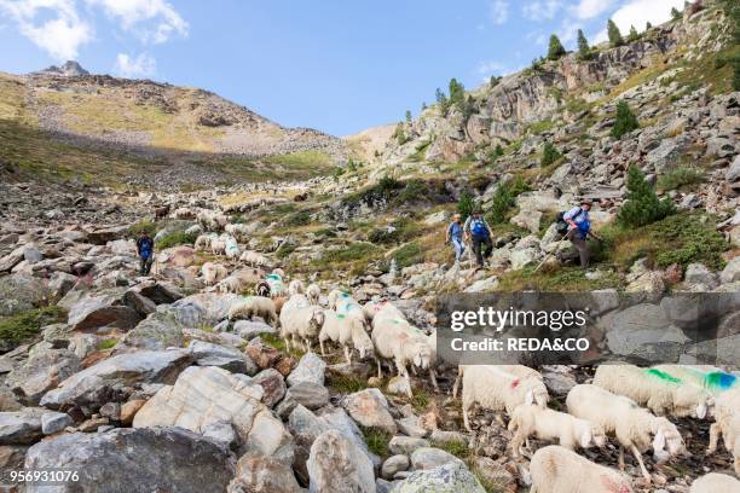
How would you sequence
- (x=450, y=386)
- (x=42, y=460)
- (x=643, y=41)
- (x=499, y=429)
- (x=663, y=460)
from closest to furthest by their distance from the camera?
1. (x=42, y=460)
2. (x=663, y=460)
3. (x=499, y=429)
4. (x=450, y=386)
5. (x=643, y=41)

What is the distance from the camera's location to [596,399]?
23.8ft

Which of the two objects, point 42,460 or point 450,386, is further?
point 450,386

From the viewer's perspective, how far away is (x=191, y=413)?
5.77 metres

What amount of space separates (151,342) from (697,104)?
31514 millimetres

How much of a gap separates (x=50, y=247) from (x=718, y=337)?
26038mm

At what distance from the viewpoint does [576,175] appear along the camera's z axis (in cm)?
2544

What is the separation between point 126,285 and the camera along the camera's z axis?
15.0 m

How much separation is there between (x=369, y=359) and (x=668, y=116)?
26.6 metres

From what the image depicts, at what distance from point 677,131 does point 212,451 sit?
2509cm

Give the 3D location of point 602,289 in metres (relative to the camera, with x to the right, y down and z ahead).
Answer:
(5.91, 1.09, 12.07)

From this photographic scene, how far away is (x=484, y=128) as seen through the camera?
74.6 metres

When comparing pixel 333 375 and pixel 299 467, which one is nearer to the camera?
pixel 299 467

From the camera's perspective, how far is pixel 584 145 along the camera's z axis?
32281 mm

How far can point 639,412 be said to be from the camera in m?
6.75

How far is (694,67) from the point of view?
42281 mm

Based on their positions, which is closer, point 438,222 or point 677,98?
point 438,222

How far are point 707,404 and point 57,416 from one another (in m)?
9.14

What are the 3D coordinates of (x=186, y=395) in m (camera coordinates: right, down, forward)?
(-2.30, 1.87, 5.96)

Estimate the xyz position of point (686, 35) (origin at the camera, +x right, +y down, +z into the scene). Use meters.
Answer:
(44.43, -29.65, 66.75)

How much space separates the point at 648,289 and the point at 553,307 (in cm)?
222

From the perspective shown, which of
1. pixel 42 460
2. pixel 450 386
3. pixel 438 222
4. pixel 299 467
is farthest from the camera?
pixel 438 222

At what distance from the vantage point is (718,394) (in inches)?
289
